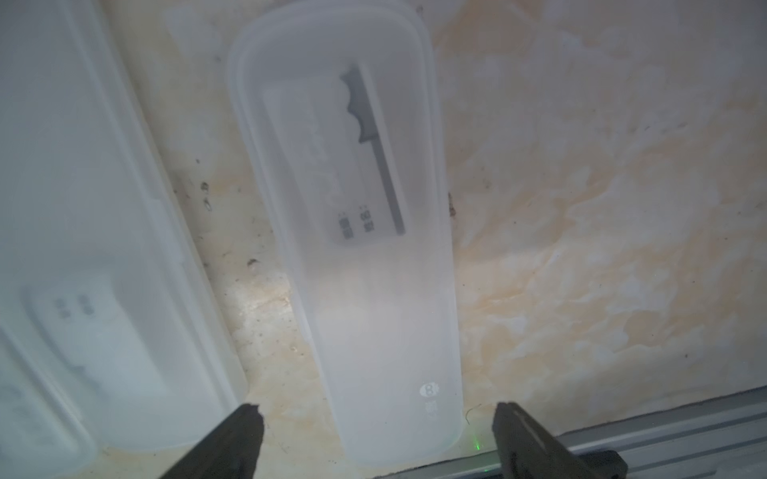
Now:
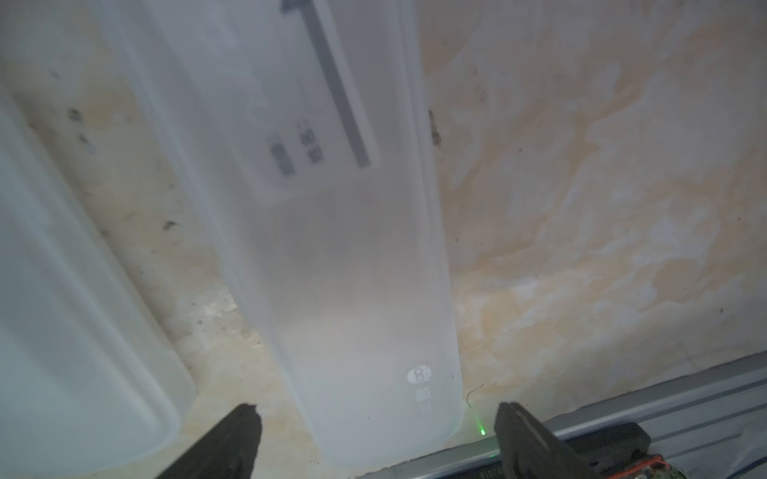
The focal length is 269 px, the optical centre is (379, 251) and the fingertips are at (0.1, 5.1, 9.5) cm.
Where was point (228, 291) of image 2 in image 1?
[288, 311]
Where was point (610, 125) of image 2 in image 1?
[584, 208]
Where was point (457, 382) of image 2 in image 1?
[458, 399]
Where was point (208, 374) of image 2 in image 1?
[259, 377]
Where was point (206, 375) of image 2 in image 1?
[257, 377]
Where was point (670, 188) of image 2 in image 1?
[635, 255]
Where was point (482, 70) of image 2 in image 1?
[488, 168]
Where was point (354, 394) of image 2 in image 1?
[372, 403]
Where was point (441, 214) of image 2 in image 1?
[453, 265]
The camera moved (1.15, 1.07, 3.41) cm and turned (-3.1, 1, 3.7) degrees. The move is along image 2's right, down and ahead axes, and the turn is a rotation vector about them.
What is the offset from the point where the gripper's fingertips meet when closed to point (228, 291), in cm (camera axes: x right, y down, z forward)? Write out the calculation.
Match in image 1: (288, 311)
Lens distortion: small
With the camera's turn undone = (288, 311) rotated by (3.1, -1, -3.7) degrees = (287, 302)
Disparity in x = 287 − 228 = 59 px
Pixels from centre = 287 − 379 = -92 px
Depth = (focal length × move right − pixels from centre × move ahead) ÷ disparity = (269 × 1.15 − (-92) × 3.41) ÷ 59 = (309.35 − (-313.72)) ÷ 59 = 623.07 ÷ 59 = 10.6 cm
Right of the camera = (x − centre x) × depth ÷ focal length = (228 − 379) × 10.6 ÷ 269 = -6.0 cm
Down from the camera = (y − centre y) × depth ÷ focal length = (291 − 251) × 10.6 ÷ 269 = 1.6 cm
Offset = (right, down, depth) − fingertips = (-6.0, 1.6, 10.6) − (0.1, 5.1, 9.5) = (-6.1, -3.5, 1.1) cm
If I closed now, would that point be between the fingertips? no
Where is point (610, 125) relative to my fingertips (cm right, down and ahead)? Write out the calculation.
Match in image 1: (584, 208)
Lens distortion: small, but non-square pixels can throw off triangulation
Depth by eye ≈ 10.4 cm
Right of the camera ≈ 9.0 cm
Down from the camera ≈ -4.6 cm
Offset = (right, down, depth) − fingertips = (9.0, -4.6, 10.4) − (0.1, 5.1, 9.5) = (8.9, -9.7, 0.9) cm
If I closed now, would that point be between the fingertips? no
